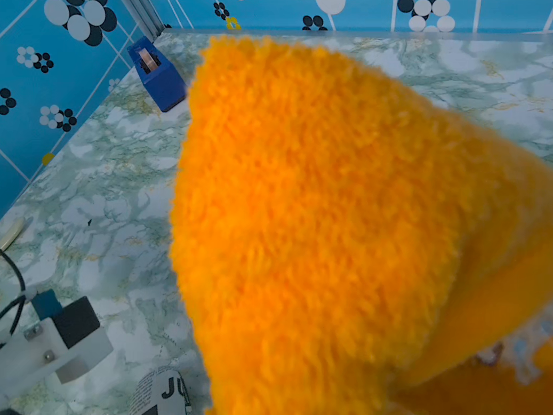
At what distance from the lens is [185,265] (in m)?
0.064

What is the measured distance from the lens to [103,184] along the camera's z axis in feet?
1.912

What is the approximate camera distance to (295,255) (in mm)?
55

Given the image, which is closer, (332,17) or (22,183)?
(332,17)

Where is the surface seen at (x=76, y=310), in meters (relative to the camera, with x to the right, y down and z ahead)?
(-0.146, 0.069, 0.261)

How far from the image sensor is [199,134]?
6.1 cm

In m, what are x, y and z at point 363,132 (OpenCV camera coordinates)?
(0.013, -0.011, 0.055)

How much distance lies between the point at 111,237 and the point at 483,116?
19.92 inches

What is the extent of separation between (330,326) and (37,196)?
721mm

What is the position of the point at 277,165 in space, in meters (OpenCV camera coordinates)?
(0.000, -0.006, 0.056)

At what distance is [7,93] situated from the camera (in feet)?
2.074

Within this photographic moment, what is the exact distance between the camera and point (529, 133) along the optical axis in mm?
390

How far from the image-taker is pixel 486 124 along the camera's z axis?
16.22 inches

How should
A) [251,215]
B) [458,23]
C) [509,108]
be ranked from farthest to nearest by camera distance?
[458,23], [509,108], [251,215]

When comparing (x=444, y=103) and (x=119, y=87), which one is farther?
(x=119, y=87)

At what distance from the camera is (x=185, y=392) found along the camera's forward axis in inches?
14.23

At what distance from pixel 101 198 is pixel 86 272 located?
12.3cm

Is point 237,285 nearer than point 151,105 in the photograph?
Yes

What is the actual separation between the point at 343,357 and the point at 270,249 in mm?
19

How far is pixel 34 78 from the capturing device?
65.9cm

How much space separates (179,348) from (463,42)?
0.510 m

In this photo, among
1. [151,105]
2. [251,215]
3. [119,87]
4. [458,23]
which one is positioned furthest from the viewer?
[119,87]

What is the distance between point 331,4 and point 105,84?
512 mm
